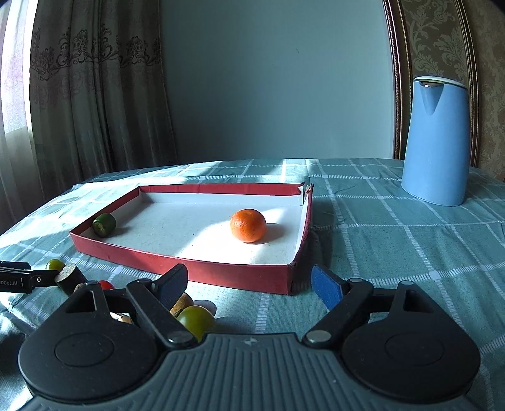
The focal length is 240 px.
[request] Which one's further back, the red shallow box at (202, 266) or the blue kettle at (437, 141)?
[reply] The blue kettle.
[request] Jaw opening for the orange mandarin at (248, 225)?
[reply] Approximately 1.7in.
